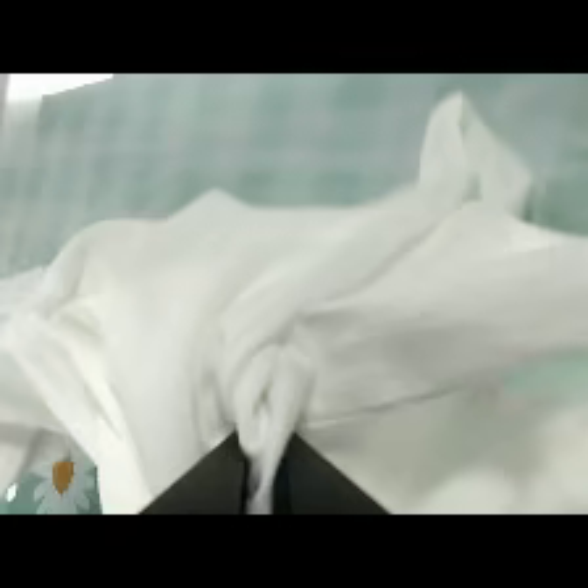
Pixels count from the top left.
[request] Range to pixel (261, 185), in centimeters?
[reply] 43.2
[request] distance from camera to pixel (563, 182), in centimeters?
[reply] 28.5
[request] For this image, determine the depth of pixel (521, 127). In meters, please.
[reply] 0.304
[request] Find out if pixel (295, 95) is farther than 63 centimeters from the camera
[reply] No.
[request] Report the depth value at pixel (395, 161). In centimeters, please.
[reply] 35.4
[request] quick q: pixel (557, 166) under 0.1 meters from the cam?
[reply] No.
